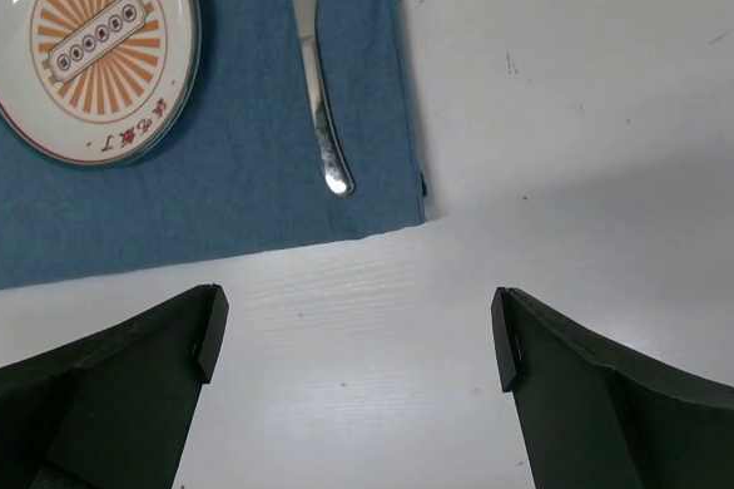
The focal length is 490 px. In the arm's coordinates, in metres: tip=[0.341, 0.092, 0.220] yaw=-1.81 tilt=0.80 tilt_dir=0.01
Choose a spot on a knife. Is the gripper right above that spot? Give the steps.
Knife: at (307, 19)
Spot straight below the gripper: (439, 234)
Error right in the picture ≈ -0.093 m
Error up in the picture ≈ 0.148 m
Picture right, in the arm's axes = (cos(yaw), sin(yaw)) = (cos(-1.81), sin(-1.81)) = (-0.237, -0.972)
Picture up, in the arm's axes = (-sin(yaw), cos(yaw)) = (0.972, -0.237)
Move = error right × picture right + error up × picture up = -0.093 × (-0.237, -0.972) + 0.148 × (0.972, -0.237) = (0.166, 0.055) m
New position = tip + move = (0.341, 0.092) + (0.166, 0.055) = (0.507, 0.147) m
Distance to move = √(0.166² + 0.055²) = 0.175 m
Lined up (within 0.02 m)? 0.175 ≥ 0.02, so no
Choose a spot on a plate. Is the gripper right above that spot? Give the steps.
Plate: at (87, 25)
Spot straight below the gripper: (439, 234)
Error right in the picture ≈ -0.273 m
Error up in the picture ≈ 0.156 m
Picture right, in the arm's axes = (cos(yaw), sin(yaw)) = (cos(-1.81), sin(-1.81)) = (-0.237, -0.972)
Picture up, in the arm's axes = (-sin(yaw), cos(yaw)) = (0.972, -0.237)
Move = error right × picture right + error up × picture up = -0.273 × (-0.237, -0.972) + 0.156 × (0.972, -0.237) = (0.216, 0.228) m
New position = tip + move = (0.341, 0.092) + (0.216, 0.228) = (0.557, 0.320) m
Distance to move = √(0.216² + 0.228²) = 0.314 m
Lined up (within 0.02 m)? 0.314 ≥ 0.02, so no
